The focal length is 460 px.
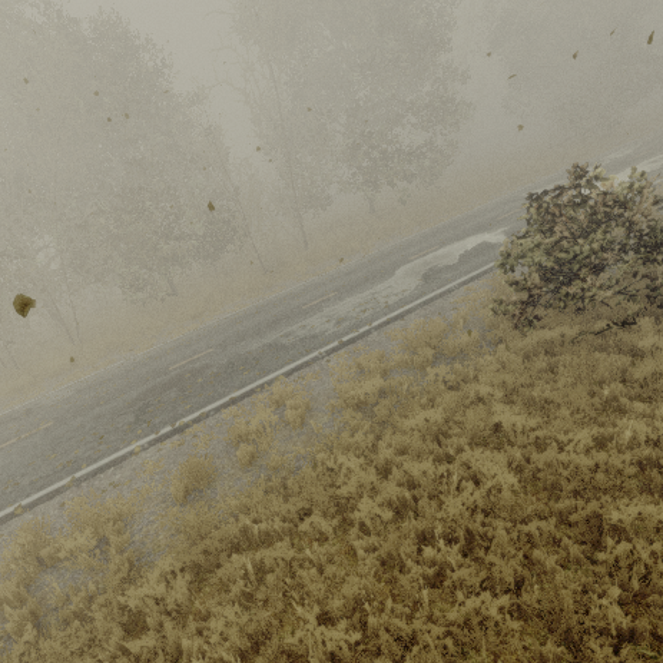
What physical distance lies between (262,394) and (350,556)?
543cm

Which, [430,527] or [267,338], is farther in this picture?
[267,338]

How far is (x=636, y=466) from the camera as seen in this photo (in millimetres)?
6222

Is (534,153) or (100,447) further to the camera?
(534,153)

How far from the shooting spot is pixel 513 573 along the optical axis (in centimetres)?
474

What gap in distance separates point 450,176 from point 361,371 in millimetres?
34681

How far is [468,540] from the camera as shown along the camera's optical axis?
5.82m

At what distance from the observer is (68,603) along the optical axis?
599cm

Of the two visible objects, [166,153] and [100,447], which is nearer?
[100,447]

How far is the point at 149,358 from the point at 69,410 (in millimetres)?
3373

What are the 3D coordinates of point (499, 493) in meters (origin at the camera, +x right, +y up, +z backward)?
(2.21, -2.18, -6.17)

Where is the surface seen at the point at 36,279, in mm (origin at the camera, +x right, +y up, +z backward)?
(-13326, 2305, -19761)

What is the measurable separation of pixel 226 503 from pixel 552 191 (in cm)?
838

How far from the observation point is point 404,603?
16.4ft

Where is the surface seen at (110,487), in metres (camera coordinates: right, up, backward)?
(-4.44, -3.14, -8.56)

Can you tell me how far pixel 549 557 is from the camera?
201 inches

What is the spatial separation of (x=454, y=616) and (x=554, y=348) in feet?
21.1

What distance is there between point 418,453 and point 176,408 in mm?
6229

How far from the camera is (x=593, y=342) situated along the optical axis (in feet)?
31.3

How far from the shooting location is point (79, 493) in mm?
8574

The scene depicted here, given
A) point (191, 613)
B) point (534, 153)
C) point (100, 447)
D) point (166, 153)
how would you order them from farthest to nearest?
point (534, 153)
point (166, 153)
point (100, 447)
point (191, 613)

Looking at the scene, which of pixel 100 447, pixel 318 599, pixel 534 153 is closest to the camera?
pixel 318 599

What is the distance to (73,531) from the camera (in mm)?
6839
